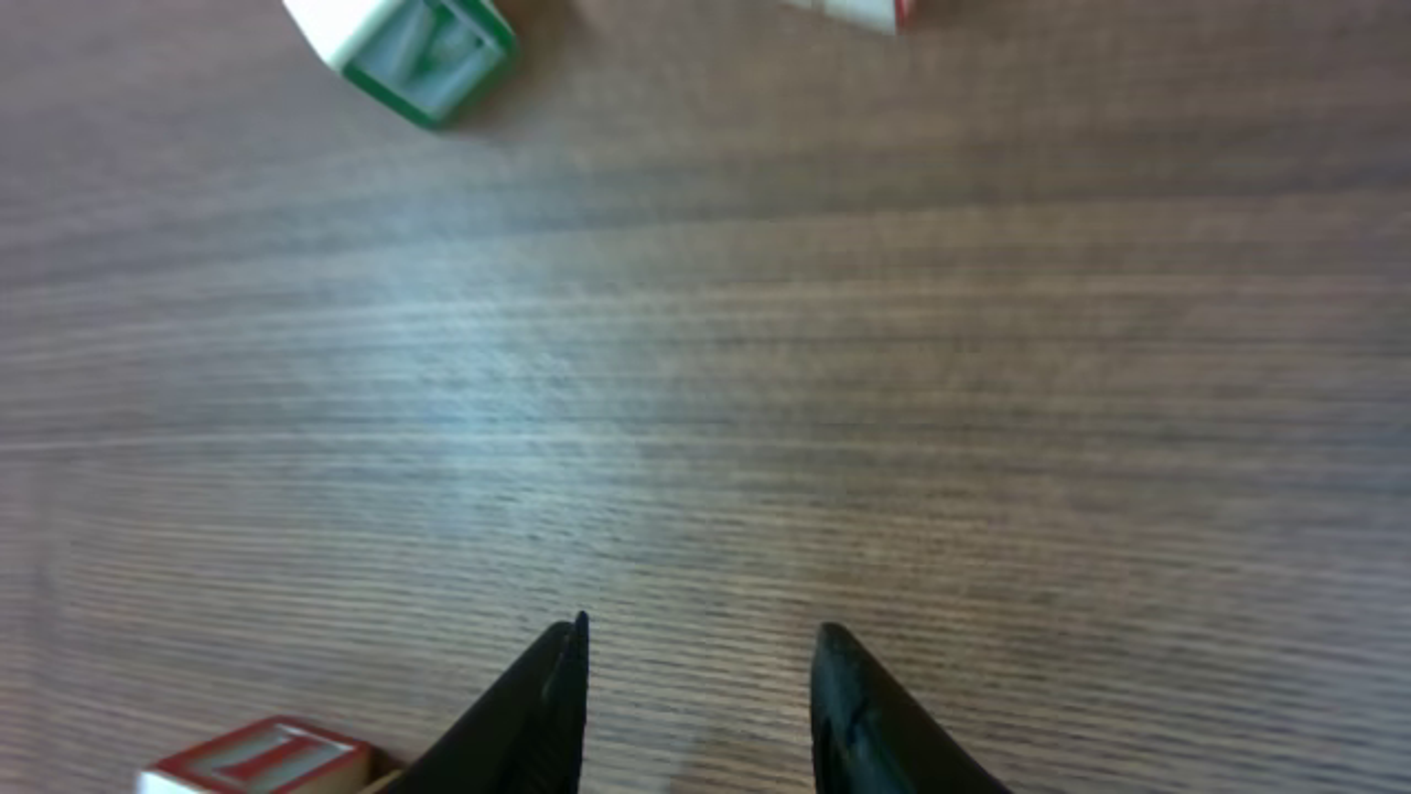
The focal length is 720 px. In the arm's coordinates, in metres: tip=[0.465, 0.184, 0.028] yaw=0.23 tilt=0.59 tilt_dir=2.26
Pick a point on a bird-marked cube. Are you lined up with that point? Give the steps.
Bird-marked cube: at (281, 757)
Going straight down, the gripper lands at: (758, 603)
Gap right in the image ≈ -0.097 m
Gap up in the image ≈ -0.035 m
Image right, in the arm's axes = (cos(yaw), sin(yaw)) = (cos(0.23), sin(0.23)) = (0.974, 0.228)
Image up, in the arm's axes = (-sin(yaw), cos(yaw)) = (-0.228, 0.974)
Move = gap right · image right + gap up · image up = -0.097 · (0.974, 0.228) + (-0.035) · (-0.228, 0.974) = (-0.086, -0.056) m
Target = tip + move = (0.465, 0.184) + (-0.086, -0.056) = (0.379, 0.128) m
Distance to move = √((-0.086)² + (-0.056)²) = 0.103 m
Lined up (within 0.02 m)? 0.103 ≥ 0.02, so no
